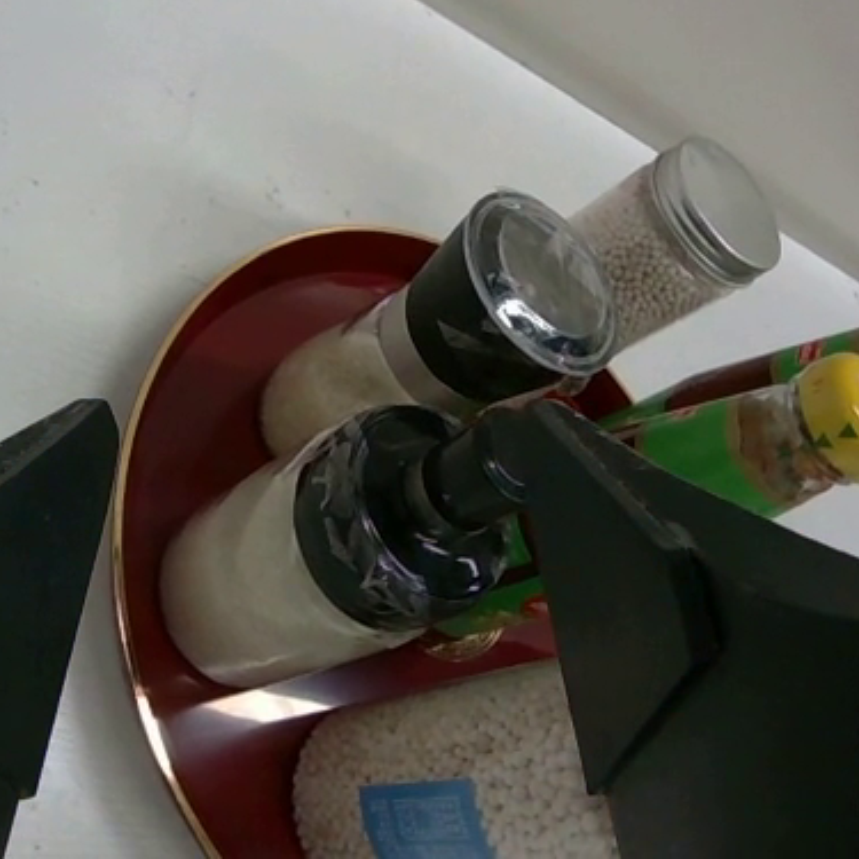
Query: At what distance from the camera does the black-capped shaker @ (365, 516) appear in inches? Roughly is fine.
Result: 9
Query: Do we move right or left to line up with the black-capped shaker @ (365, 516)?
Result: right
